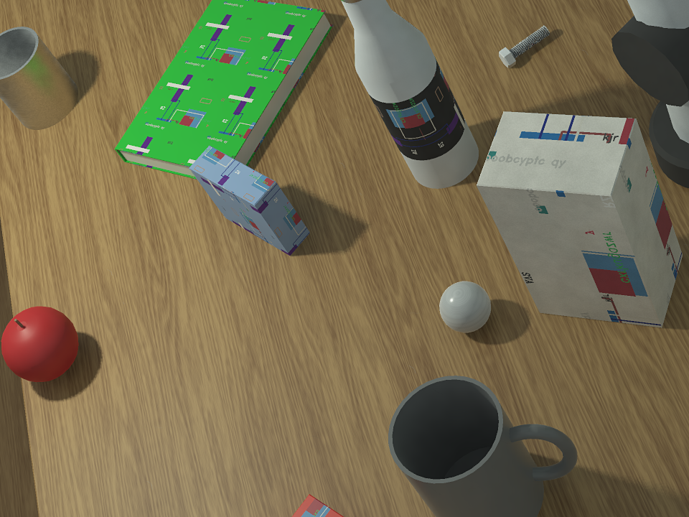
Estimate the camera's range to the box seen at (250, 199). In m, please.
Approximately 1.22 meters.
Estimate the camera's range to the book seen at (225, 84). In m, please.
Approximately 1.39 meters.
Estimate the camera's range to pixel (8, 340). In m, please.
Approximately 1.26 meters.
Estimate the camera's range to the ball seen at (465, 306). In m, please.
Approximately 1.14 meters.
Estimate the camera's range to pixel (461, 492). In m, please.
Approximately 0.99 meters.
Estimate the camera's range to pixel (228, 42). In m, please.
Approximately 1.43 meters.
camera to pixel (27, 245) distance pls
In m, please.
Approximately 1.40 meters.
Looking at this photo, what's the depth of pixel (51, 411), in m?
Approximately 1.28 meters.
